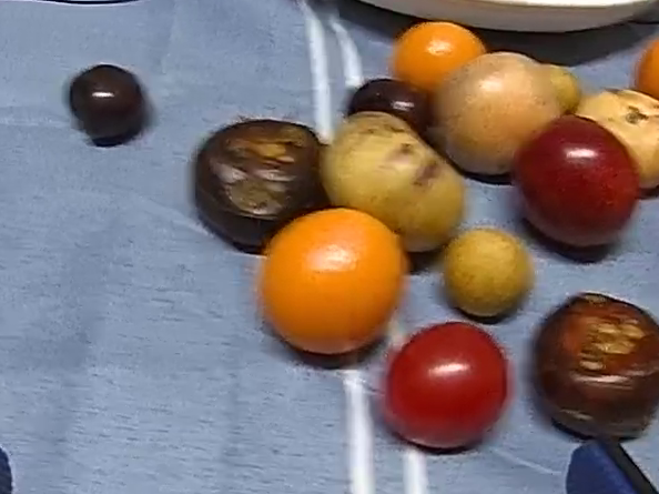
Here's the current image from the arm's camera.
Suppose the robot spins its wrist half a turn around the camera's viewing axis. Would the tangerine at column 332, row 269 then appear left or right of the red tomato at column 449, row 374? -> right
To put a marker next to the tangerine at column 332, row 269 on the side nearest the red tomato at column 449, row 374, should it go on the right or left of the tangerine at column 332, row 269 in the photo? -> right
